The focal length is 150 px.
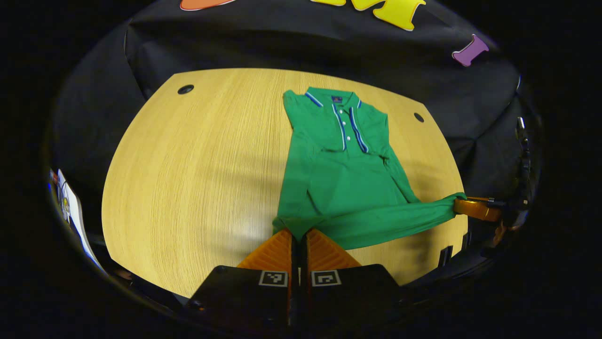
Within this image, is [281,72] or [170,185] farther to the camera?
[281,72]

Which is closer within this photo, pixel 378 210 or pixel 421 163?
pixel 378 210

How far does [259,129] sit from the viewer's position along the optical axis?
10.98 inches

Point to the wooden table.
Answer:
(198,165)

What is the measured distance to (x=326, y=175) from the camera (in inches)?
10.16

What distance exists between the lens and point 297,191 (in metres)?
0.24

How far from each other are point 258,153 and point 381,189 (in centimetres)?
24.3

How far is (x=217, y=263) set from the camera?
0.18 metres

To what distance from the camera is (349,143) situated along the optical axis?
0.29m

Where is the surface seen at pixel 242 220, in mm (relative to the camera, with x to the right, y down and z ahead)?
(-90, 87, 214)

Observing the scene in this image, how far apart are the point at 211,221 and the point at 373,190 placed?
293 millimetres

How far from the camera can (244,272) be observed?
6.2cm

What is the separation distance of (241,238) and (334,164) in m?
0.21

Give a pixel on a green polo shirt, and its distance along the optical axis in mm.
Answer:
(346, 174), 264 mm

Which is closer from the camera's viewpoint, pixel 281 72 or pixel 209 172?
pixel 209 172

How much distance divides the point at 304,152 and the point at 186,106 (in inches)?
13.45

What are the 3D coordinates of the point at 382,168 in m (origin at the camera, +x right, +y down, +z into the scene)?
(0.172, -0.007, 0.281)

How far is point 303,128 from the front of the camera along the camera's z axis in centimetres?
28.6

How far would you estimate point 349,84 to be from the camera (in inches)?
14.93
